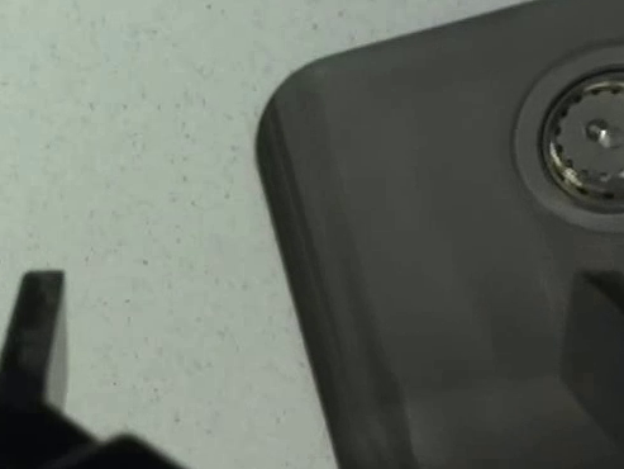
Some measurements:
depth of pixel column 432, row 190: 60cm
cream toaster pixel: Not found
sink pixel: column 457, row 256
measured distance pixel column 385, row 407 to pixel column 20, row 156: 29cm
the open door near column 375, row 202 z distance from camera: No open door visible
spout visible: NO
